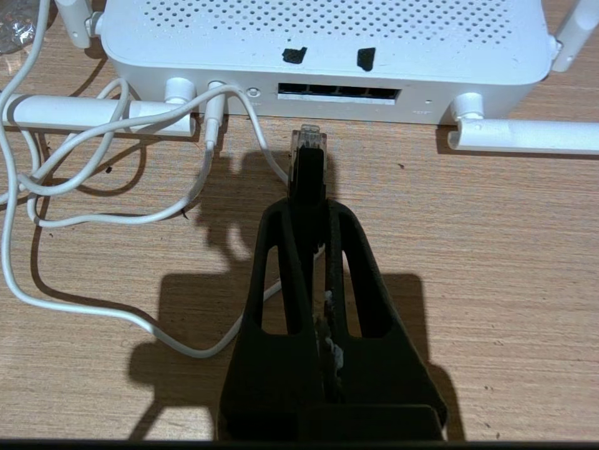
So how far away from us is the spot at (176, 30) in this picture in centimetres? Roughly is fine. Don't use digits.
=> Eighteen centimetres
What's the depth to the router at pixel (321, 38) in centimetres? Roughly is fine. Don't use digits.
=> Eighteen centimetres
please estimate depth for the spot at (45, 141)
Report lengths in centimetres. Roughly is fine. Don't use digits.
=> Twenty centimetres
Quick one: depth of the spot at (141, 90) in centimetres? Roughly is fine. Don't use digits.
=> Nineteen centimetres
At what distance from the camera does the spot at (146, 87) appear in centimetres? Roughly is fine. Don't use digits.
=> Nineteen centimetres
Please determine how far apart the router at pixel (321, 38) and the spot at (141, 90) are. Report lengths in centimetres. Roughly is fine. Don't use digits.
=> Nine centimetres
